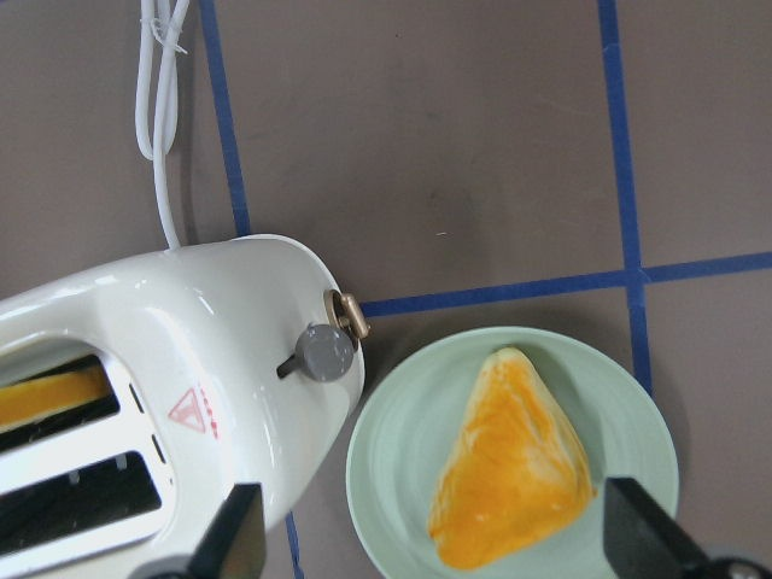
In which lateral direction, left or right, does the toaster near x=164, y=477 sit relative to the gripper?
left
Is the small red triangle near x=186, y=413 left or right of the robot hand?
left
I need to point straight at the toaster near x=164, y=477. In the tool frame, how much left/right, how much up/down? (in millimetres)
left by 99 and down by 22
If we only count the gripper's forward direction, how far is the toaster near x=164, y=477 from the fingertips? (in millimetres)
56
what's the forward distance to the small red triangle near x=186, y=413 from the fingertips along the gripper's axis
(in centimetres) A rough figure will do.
5
